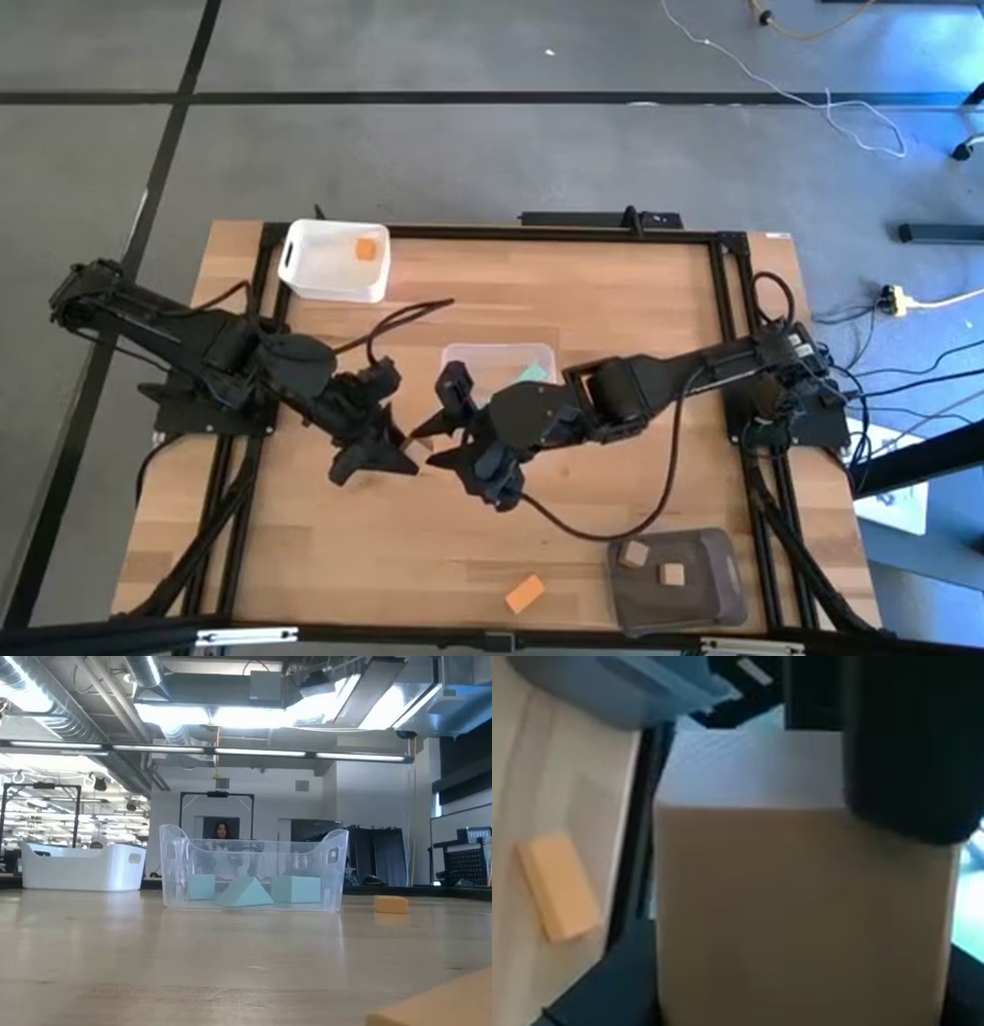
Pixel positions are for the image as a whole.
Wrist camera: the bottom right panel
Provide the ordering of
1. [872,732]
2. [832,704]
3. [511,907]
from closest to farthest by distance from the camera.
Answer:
1. [872,732]
2. [832,704]
3. [511,907]

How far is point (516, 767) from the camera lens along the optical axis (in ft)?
1.550

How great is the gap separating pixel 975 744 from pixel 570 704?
47.7 centimetres

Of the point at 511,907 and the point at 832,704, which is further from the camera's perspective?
the point at 511,907

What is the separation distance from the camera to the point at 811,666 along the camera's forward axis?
11.8cm

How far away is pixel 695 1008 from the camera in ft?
0.263

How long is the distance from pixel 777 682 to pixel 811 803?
79.1cm

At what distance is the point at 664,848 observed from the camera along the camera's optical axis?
75mm

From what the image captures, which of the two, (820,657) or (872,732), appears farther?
(820,657)

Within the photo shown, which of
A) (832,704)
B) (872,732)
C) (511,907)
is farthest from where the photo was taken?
(511,907)

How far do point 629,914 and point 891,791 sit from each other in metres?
0.448

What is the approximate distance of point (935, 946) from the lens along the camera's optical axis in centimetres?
8.0

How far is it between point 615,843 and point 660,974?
446 mm

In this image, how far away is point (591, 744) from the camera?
0.529 metres

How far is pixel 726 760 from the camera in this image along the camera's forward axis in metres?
0.087

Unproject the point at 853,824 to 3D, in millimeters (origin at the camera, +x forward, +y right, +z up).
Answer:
(76, 11, 2)

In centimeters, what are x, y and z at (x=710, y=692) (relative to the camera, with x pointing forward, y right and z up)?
(51.6, -2.0, 10.1)

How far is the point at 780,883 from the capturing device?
77mm

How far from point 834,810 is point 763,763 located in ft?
0.050

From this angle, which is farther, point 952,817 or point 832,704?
point 832,704

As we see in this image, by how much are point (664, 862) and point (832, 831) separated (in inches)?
0.66

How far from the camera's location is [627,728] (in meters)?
0.552

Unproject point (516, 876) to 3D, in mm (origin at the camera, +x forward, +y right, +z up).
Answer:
(450, -132, -21)
